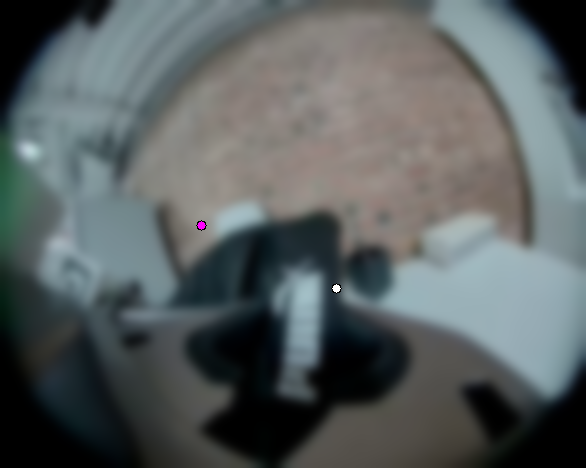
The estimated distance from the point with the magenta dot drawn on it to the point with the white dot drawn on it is 75.4 centimetres.
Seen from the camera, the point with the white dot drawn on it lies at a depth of 8.4 centimetres.
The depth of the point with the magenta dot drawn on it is 63.6 centimetres.
